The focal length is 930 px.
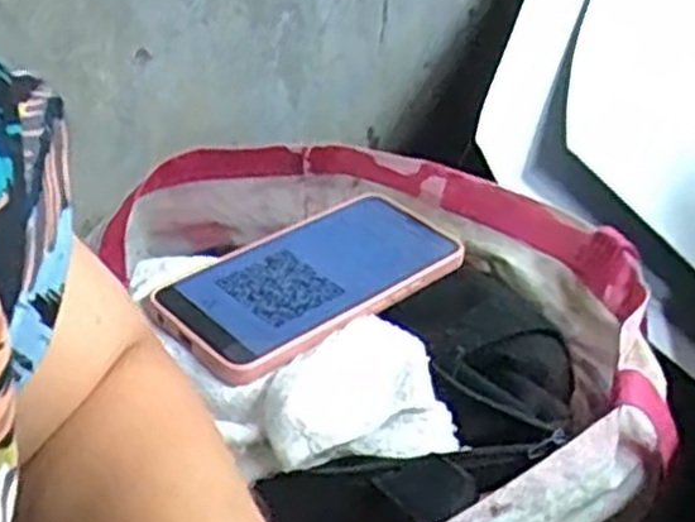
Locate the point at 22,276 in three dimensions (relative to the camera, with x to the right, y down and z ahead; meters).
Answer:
(-0.084, 0.004, 0.236)

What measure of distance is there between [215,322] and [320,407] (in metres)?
0.083

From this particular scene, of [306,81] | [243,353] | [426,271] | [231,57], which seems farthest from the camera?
[306,81]

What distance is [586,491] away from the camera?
0.409 meters

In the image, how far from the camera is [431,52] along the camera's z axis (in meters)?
1.025

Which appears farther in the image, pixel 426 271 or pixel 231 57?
pixel 231 57

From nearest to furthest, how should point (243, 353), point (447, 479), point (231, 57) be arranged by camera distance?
point (447, 479) < point (243, 353) < point (231, 57)

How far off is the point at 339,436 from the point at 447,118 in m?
0.667

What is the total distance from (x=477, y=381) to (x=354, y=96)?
510 mm

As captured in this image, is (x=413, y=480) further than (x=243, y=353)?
No

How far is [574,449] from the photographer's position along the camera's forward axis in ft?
1.302

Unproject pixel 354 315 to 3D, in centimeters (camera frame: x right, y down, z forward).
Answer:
(0.3, 2.8, 47.1)

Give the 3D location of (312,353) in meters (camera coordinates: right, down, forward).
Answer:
(-0.017, 0.044, 0.445)

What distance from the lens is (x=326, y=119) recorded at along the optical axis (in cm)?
86.1

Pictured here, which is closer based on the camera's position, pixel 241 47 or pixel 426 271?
pixel 426 271

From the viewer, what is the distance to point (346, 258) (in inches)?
19.94

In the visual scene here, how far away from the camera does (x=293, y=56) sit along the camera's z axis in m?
0.815

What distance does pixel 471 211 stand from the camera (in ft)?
1.895

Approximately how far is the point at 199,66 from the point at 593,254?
13.59 inches

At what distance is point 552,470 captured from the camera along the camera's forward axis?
1.293 ft

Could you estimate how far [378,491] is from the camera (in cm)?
38.6

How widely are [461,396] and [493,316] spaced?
5.6cm

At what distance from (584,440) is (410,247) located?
164mm
